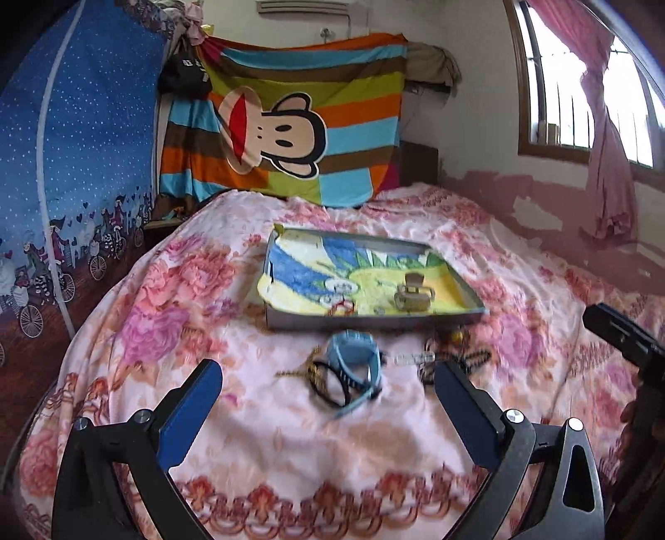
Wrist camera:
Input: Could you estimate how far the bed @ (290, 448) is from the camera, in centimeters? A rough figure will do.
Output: 17cm
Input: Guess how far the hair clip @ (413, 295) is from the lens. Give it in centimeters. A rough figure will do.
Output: 37cm
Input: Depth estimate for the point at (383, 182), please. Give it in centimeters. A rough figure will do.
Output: 139cm
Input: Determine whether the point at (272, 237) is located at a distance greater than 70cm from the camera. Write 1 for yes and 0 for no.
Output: 0
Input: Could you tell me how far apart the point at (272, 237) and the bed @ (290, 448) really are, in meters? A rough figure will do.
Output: 0.37m
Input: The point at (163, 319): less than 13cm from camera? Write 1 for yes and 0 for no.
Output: 0
